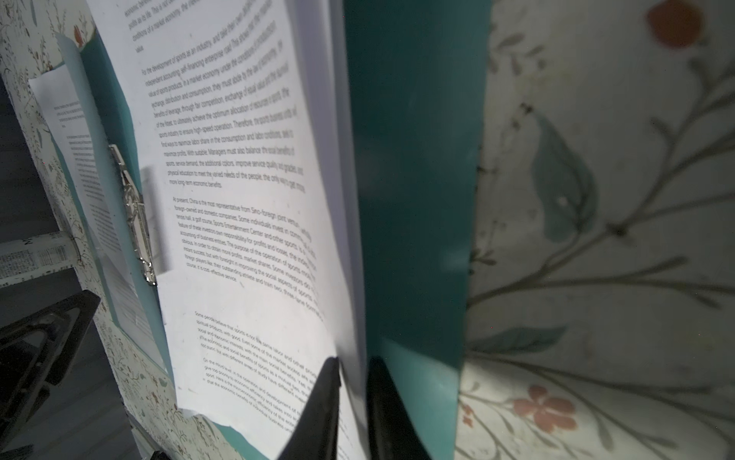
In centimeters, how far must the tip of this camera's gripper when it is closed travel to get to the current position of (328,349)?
1.9

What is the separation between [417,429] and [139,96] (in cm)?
21.6

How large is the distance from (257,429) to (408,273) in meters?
0.169

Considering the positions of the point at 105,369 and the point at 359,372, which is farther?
the point at 105,369

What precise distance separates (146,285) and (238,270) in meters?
0.124

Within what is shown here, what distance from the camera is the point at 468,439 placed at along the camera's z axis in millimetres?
98

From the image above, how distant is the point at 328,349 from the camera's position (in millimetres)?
111

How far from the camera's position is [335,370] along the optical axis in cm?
8.4

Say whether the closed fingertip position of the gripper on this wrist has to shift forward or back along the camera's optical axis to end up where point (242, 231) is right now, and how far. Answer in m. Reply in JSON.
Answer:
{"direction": "forward", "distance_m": 0.034}

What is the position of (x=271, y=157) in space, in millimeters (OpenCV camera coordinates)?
(-33, -25, 103)

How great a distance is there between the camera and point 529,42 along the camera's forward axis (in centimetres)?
6.1

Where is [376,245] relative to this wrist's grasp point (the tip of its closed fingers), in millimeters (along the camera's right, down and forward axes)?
(10, -43, 4)

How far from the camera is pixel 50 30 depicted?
0.781 feet

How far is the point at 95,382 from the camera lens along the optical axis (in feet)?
1.748

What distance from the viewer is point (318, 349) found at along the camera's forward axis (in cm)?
11.8

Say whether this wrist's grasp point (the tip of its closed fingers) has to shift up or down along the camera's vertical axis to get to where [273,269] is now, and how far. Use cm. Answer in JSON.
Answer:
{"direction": "up", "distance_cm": 3.0}

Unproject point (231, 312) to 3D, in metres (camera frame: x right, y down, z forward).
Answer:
(-0.074, 0.050, 0.156)

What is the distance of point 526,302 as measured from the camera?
7.6cm

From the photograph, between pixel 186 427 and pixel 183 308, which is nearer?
pixel 183 308

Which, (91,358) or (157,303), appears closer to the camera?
(157,303)

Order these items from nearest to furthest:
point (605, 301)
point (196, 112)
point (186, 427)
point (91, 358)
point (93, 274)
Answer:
point (605, 301), point (196, 112), point (186, 427), point (93, 274), point (91, 358)

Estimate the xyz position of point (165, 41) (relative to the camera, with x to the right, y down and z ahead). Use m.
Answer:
(-0.090, -0.082, 0.123)

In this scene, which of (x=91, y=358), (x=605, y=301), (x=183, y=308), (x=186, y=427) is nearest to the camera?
(x=605, y=301)

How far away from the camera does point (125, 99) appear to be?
16.6cm

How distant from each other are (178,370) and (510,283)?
265 mm

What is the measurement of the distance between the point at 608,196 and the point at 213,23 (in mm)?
141

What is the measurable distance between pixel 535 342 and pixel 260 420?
0.575 ft
